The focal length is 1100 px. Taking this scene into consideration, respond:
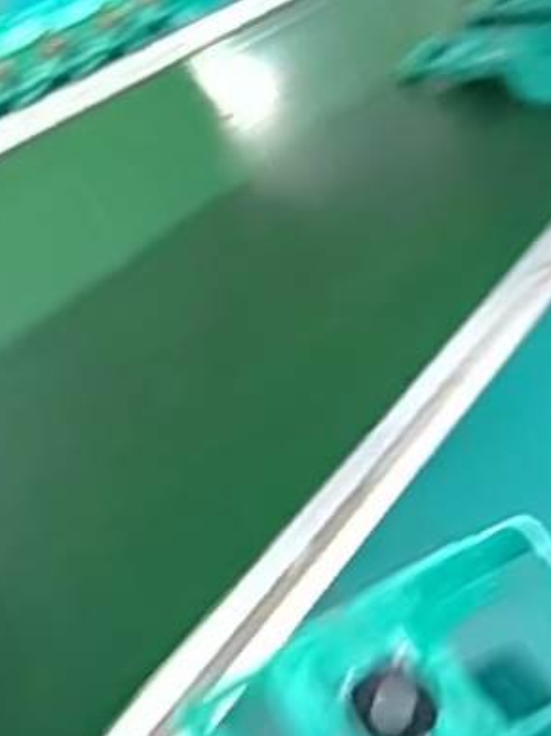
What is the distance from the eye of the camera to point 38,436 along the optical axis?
68.7 cm

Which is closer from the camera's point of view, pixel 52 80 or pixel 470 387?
pixel 470 387

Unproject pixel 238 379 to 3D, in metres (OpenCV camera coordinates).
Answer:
(-0.024, 0.007, 0.746)

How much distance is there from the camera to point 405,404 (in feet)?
2.177

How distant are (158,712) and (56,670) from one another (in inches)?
7.00

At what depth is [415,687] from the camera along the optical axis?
0.443 meters

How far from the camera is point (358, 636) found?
0.460 m

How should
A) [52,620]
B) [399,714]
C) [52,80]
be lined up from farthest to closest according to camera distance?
[52,80], [52,620], [399,714]

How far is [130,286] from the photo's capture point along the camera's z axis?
0.716 metres

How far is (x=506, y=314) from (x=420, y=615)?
30.5cm

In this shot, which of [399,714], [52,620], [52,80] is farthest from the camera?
[52,80]

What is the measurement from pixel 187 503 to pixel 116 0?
530 mm

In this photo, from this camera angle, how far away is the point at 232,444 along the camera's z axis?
739mm

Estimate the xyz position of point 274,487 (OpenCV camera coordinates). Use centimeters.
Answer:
(0.0, 8.0, 74.5)

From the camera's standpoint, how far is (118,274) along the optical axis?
0.716m

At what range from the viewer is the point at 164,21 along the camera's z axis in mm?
1075

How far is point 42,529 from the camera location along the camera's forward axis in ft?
2.231

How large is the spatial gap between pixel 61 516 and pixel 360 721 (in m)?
0.303

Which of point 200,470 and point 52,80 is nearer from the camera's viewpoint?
point 200,470

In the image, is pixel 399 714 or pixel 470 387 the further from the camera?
pixel 470 387

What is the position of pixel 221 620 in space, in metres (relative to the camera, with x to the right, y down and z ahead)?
(-0.026, 0.122, 0.545)

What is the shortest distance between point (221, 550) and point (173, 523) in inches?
1.46

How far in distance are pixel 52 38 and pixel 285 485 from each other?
47.1 centimetres
